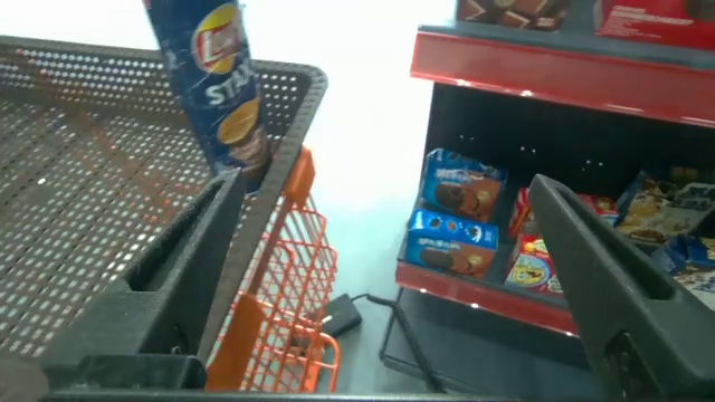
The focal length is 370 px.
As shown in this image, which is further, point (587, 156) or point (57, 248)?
point (587, 156)

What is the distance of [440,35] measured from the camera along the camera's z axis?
11.78 inches

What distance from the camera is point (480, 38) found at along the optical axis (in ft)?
0.964

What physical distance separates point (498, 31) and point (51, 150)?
0.478 m

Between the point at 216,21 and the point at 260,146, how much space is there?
11.5 cm

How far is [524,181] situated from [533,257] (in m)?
0.223

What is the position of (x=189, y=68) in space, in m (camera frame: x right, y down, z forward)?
(-0.111, -0.092, 0.240)

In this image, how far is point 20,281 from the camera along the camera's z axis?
30.6 cm

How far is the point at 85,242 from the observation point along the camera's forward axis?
33.1cm

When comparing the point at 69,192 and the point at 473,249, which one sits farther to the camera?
the point at 473,249

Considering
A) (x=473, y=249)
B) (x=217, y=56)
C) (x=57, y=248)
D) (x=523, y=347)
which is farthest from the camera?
(x=523, y=347)

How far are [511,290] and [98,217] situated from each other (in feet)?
1.827

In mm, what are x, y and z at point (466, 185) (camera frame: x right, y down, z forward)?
(191, -37, 645)

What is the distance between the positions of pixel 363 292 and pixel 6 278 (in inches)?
35.49

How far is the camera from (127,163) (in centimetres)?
39.3

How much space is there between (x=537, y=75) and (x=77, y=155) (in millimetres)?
471

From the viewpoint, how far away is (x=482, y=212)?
2.165ft

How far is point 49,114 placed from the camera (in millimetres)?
446

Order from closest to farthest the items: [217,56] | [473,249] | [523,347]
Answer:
[217,56] → [473,249] → [523,347]

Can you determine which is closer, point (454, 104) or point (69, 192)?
point (69, 192)

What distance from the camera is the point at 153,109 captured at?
1.427ft

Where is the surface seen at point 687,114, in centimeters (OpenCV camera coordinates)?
(25.2, -7.1, 27.7)

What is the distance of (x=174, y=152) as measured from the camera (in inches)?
15.88
